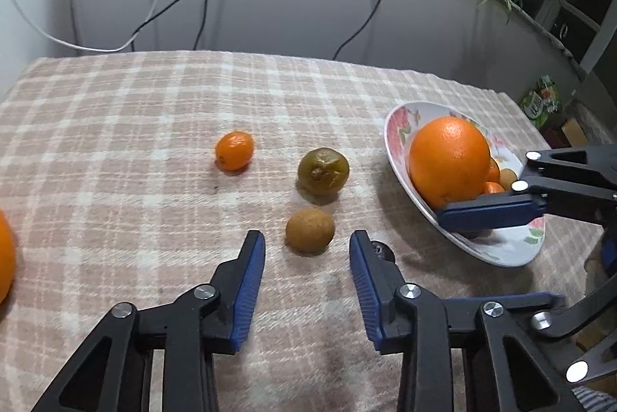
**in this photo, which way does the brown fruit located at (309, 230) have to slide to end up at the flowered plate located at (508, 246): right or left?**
right

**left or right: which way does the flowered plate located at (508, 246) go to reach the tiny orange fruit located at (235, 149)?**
left

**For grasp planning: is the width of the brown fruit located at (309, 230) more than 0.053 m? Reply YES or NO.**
NO

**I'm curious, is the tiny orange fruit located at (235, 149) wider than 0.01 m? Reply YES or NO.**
YES

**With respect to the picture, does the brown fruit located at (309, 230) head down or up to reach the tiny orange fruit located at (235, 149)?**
up

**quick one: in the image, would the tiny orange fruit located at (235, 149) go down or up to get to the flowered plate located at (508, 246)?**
down

